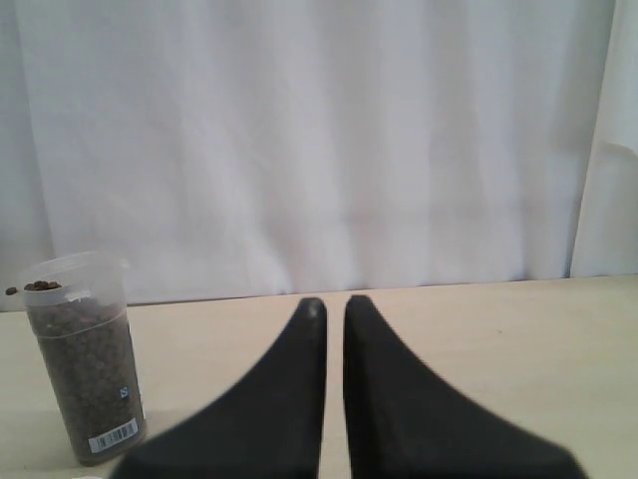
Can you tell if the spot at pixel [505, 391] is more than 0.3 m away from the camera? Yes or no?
Yes
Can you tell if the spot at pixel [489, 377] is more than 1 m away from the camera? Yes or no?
No
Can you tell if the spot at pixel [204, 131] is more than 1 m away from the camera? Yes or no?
No
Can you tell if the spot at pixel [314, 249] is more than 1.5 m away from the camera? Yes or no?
No
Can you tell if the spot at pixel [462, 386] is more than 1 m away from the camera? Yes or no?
No
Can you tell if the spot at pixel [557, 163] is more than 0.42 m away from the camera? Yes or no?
Yes
